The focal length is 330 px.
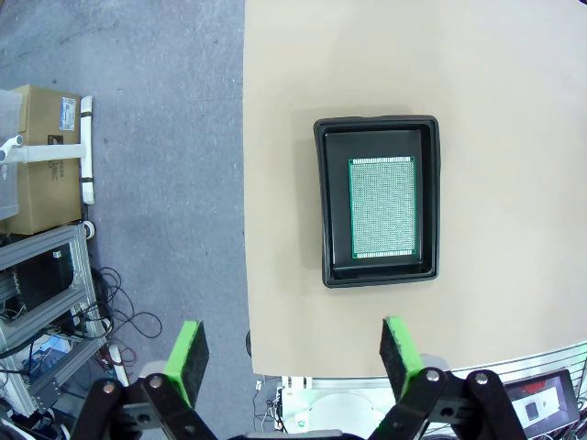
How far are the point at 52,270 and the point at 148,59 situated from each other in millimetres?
982

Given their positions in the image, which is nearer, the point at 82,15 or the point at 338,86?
the point at 338,86

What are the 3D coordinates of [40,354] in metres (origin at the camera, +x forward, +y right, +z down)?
(1.343, -1.406, 0.724)

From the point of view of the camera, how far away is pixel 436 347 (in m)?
0.420

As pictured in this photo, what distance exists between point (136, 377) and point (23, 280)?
0.807m

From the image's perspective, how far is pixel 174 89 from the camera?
1202 mm

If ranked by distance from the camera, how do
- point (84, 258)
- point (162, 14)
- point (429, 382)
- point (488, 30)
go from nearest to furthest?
point (429, 382)
point (488, 30)
point (162, 14)
point (84, 258)

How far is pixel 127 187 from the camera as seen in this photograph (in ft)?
4.299

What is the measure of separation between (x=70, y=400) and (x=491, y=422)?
2.483 metres

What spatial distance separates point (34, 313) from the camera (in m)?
0.941

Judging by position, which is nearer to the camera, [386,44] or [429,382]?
[429,382]

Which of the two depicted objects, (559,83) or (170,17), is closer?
(559,83)

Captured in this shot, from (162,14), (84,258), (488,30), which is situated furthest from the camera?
(84,258)

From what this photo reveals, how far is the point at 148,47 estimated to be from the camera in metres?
1.162

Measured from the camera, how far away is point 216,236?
132.9cm

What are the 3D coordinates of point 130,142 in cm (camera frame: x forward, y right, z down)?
(126.4, -69.6, -34.8)

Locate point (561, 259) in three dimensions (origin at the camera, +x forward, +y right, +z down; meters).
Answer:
(0.381, 0.406, 0.054)

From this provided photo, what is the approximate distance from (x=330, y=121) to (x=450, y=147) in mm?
155

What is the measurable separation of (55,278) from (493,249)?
149.5 cm

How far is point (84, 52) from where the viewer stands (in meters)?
1.174

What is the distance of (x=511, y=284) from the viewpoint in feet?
1.292

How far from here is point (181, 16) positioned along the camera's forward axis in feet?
3.693

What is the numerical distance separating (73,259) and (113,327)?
46.4 centimetres
